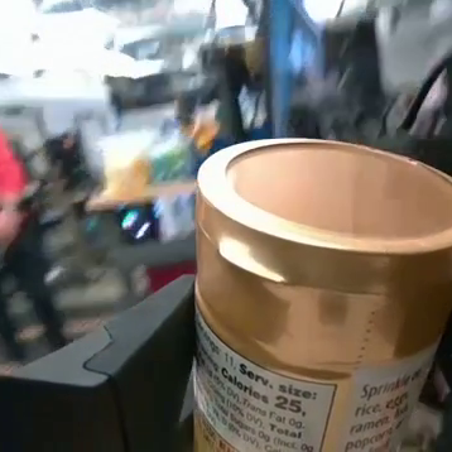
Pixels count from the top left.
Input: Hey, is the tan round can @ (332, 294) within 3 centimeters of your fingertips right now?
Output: no
